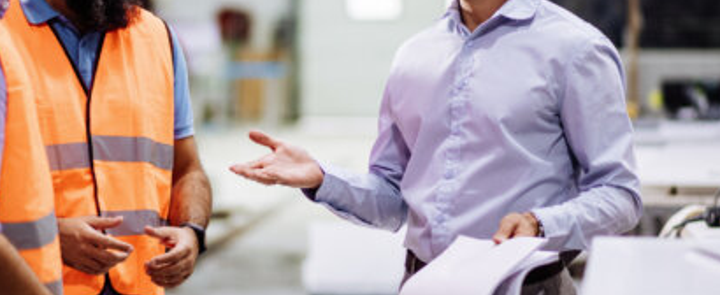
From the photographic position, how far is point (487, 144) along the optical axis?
2.41 meters

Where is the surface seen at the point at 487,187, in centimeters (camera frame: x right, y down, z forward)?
(24, 7, 241)

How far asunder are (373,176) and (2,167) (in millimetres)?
1039

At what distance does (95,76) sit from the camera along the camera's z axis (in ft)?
7.71

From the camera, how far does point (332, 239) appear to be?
5621mm

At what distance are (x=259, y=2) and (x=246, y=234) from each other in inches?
432

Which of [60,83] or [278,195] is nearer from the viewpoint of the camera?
[60,83]

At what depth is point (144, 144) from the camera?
7.83ft

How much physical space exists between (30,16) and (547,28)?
3.20 feet

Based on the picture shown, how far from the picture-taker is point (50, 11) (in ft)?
7.80

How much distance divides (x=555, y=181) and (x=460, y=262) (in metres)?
0.35

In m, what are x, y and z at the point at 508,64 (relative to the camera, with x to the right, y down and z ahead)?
(0.28, -0.16, 2.43)

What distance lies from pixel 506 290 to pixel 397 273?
10.7 ft

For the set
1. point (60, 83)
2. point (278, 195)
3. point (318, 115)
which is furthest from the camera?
point (318, 115)

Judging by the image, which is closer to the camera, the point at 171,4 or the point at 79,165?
the point at 79,165

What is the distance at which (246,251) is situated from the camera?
948cm

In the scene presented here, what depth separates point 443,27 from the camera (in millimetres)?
2587

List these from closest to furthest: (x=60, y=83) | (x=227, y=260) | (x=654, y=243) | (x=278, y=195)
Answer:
(x=654, y=243) → (x=60, y=83) → (x=227, y=260) → (x=278, y=195)

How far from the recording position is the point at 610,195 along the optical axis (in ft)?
7.70

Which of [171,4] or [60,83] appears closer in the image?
[60,83]

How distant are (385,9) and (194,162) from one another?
59.1ft

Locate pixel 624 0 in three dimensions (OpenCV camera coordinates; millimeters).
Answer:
(2589, -1439, 12654)

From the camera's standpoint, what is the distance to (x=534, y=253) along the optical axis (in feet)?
7.11
